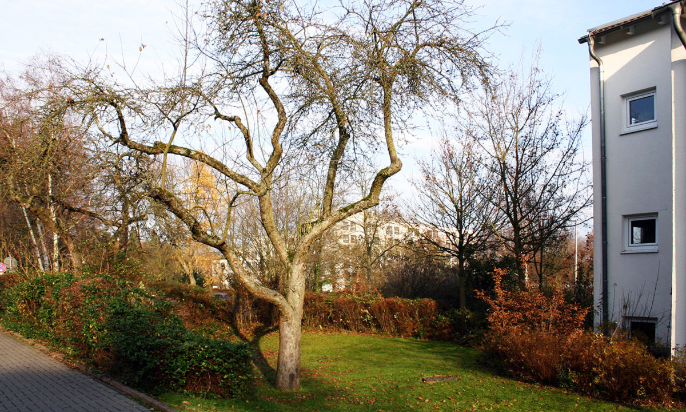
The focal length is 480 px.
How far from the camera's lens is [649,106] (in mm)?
11773

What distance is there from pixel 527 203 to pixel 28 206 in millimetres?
16898

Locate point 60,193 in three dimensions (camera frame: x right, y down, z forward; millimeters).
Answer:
(-9246, -403, 15727)

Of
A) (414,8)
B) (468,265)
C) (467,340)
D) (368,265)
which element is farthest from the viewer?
(368,265)

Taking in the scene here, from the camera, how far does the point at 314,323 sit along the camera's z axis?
2062cm

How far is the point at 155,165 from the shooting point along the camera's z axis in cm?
1066

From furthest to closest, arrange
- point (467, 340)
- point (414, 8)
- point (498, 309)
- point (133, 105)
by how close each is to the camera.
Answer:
point (467, 340), point (498, 309), point (414, 8), point (133, 105)

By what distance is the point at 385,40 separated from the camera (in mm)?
9977

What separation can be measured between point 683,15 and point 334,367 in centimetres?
1117

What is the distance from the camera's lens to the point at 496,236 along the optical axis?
63.4 ft

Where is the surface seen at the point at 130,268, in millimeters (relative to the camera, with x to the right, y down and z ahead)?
(-6490, 1913, 14664)

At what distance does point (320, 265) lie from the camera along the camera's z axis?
29.8 m

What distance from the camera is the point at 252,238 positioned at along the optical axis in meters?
22.5

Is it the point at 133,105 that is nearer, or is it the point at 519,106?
the point at 133,105

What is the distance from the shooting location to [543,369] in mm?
9852

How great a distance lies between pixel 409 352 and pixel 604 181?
24.2 ft

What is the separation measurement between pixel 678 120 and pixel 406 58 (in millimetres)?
5594

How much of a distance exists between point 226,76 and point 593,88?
31.1 feet

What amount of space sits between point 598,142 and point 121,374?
39.9 feet

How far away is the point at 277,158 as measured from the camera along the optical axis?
379 inches

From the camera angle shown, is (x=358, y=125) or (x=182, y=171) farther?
(x=182, y=171)

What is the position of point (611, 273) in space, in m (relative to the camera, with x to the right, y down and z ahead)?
(6.60, 1.65, 11.80)

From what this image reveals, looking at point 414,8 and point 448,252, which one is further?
point 448,252
